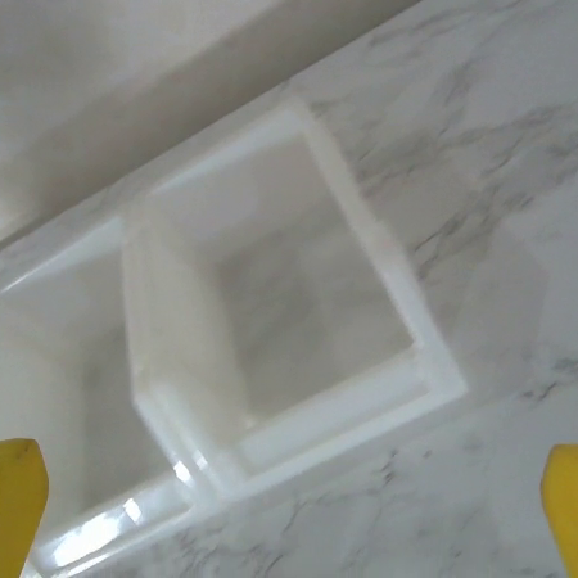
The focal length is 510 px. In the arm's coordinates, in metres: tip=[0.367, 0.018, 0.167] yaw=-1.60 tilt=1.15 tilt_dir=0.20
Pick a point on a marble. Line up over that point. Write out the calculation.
Marble: pixel (515, 122)
Where the gripper would land: (468, 576)
Offset right in the image ~ 0.080 m
Offset up in the image ~ 0.237 m
Image right, in the arm's axes = (cos(yaw), sin(yaw)) = (cos(-1.60), sin(-1.60)) = (-0.029, -1.000)
Image up, in the arm's axes = (-sin(yaw), cos(yaw)) = (1.000, -0.029)
Move = offset right * image right + offset up * image up = 0.080 * (-0.029, -1.000) + 0.237 * (1.000, -0.029) = (0.235, -0.087) m
Goal = tip + move = (0.367, 0.018) + (0.235, -0.087) = (0.602, -0.069) m
Length of the move = sqrt(0.235**2 + (-0.087)**2) = 0.251 m
Already lined up (within 0.02 m)? 0.251 >= 0.02, so no
